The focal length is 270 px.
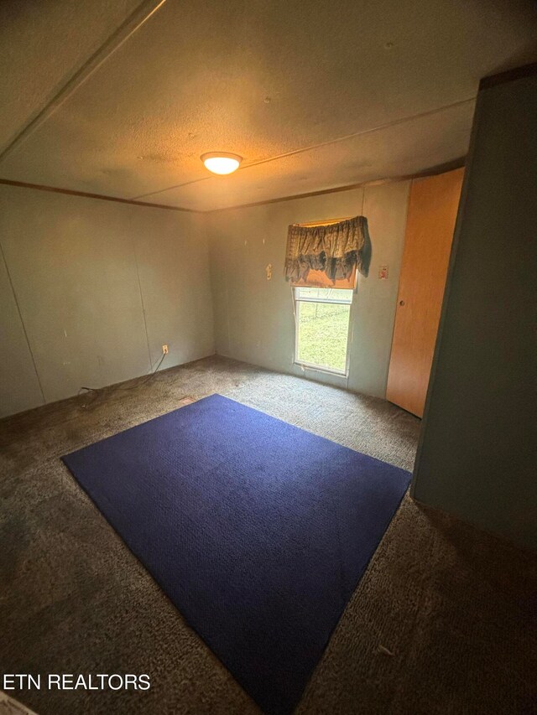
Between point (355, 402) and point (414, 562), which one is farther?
point (355, 402)

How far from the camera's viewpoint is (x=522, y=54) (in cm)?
109

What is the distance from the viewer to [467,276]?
1398 millimetres

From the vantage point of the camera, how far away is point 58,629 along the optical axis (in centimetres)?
121

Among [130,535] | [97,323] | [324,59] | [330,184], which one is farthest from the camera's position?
[97,323]

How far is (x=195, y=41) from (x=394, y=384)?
3.00 m

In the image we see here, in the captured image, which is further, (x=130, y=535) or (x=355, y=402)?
(x=355, y=402)

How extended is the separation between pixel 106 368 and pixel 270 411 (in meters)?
2.27

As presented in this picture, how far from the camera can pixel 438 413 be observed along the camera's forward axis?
5.37ft

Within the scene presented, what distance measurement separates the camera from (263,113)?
4.88 ft

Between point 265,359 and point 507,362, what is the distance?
3.12 meters

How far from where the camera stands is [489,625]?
120 cm

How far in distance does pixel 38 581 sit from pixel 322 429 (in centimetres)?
217

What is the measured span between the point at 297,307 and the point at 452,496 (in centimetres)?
260

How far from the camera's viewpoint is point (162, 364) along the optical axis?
166 inches

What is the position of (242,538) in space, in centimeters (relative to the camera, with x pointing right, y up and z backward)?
(-15, -107, -161)

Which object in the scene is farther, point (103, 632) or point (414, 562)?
point (414, 562)

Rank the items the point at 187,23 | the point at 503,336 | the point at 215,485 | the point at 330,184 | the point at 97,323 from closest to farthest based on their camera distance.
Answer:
the point at 187,23 → the point at 503,336 → the point at 215,485 → the point at 330,184 → the point at 97,323

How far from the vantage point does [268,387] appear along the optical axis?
3.61m

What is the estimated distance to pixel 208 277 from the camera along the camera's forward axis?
455 cm

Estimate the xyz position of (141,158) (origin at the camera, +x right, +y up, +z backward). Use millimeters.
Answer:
(-948, 1490, -2045)

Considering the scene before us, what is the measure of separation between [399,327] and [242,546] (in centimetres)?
245

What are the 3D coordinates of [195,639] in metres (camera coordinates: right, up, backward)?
(-0.31, -1.21, -1.17)
